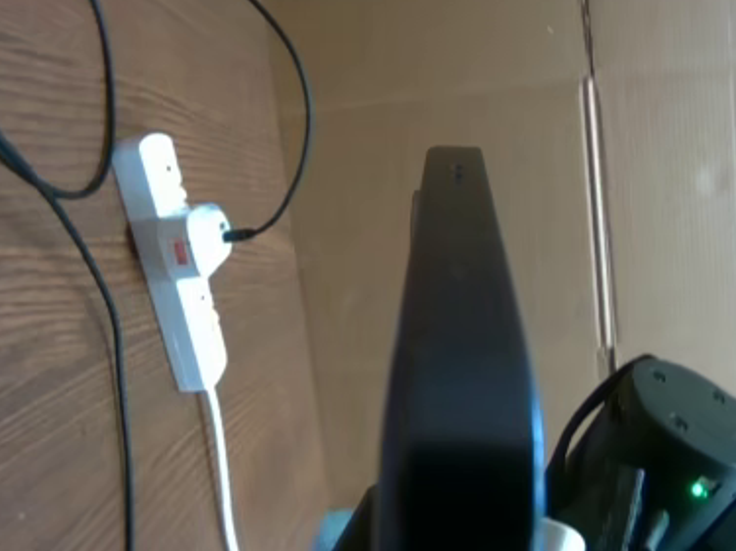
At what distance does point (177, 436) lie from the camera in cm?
51.6

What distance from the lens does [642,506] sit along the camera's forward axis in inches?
8.69

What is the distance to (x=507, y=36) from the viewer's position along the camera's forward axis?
0.868 metres

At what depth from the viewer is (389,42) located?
2.931 feet

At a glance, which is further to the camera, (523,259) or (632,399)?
(523,259)

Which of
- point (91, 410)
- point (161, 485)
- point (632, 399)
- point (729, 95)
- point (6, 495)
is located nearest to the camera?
point (632, 399)

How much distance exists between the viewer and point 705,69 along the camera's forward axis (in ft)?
2.729

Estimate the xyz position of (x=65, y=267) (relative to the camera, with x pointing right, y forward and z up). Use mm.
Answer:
(-185, 405, 5)

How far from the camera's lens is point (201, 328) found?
526 mm

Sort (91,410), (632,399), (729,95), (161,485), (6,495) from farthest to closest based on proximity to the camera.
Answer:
(729,95) → (161,485) → (91,410) → (6,495) → (632,399)

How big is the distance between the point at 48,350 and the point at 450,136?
0.641m

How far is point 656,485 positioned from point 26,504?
1.029 ft

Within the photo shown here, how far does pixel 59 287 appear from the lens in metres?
0.396

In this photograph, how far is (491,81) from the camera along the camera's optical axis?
87.7 centimetres

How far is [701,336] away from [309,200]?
0.594 meters

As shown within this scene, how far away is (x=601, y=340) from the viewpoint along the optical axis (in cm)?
89.1

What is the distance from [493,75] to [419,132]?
0.128 m

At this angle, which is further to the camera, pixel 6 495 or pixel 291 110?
pixel 291 110

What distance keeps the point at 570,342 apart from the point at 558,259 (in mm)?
121

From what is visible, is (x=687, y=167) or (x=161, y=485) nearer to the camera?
(x=161, y=485)

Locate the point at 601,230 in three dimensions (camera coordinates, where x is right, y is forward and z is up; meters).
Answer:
(0.329, 0.876, 0.064)

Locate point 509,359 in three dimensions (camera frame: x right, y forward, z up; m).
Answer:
(0.015, 0.065, -0.009)

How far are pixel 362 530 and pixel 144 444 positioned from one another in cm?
42.8
